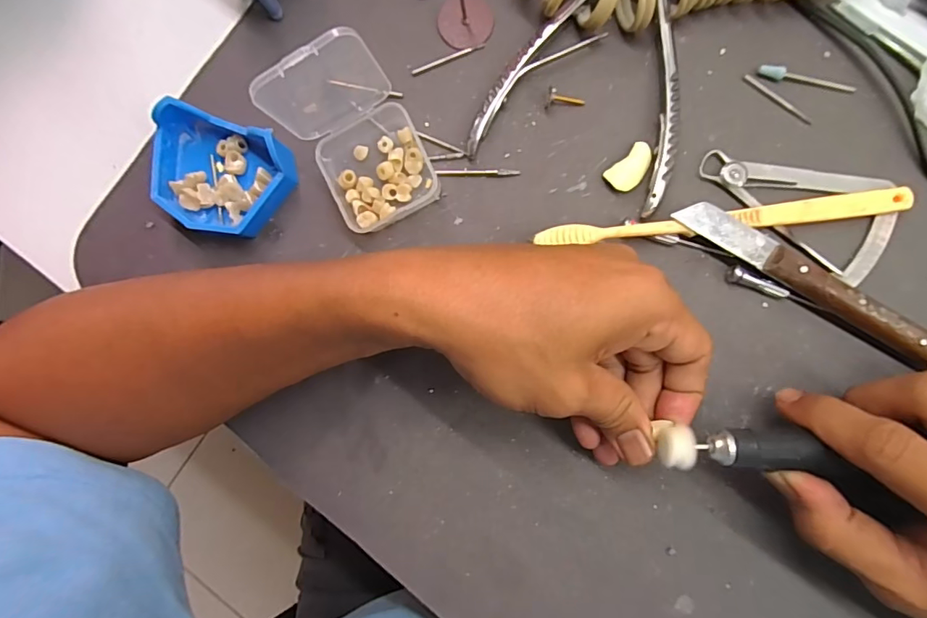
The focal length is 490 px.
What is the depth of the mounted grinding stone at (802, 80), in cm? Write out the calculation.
Opposite edges: (754, 73), (856, 89)
True span across the view ≈ 5.4 cm
Apparent span = √((856 − 754)² + (89 − 73)²) = 103 px
Depth = focal length × true span ÷ apparent span = 490 × 5.4 ÷ 103 = 25.7 cm
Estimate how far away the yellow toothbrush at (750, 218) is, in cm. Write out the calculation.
Opposite edges: (532, 241), (913, 198)
True span across the view ≈ 19.6 cm
Apparent span = √((913 − 532)² + (241 − 198)²) = 383 px
Depth = focal length × true span ÷ apparent span = 490 × 19.6 ÷ 383 = 25.1 cm
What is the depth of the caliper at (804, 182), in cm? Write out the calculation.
Opposite edges: (708, 150), (876, 266)
True span across the view ≈ 10.5 cm
Apparent span = √((876 − 708)² + (266 − 150)²) = 204 px
Depth = focal length × true span ÷ apparent span = 490 × 10.5 ÷ 204 = 25.2 cm
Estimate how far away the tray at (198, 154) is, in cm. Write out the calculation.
Opposite edges: (150, 169), (297, 169)
True span across the view ≈ 8.3 cm
Apparent span = 297 − 150 = 147 px
Depth = focal length × true span ÷ apparent span = 490 × 8.3 ÷ 147 = 27.7 cm
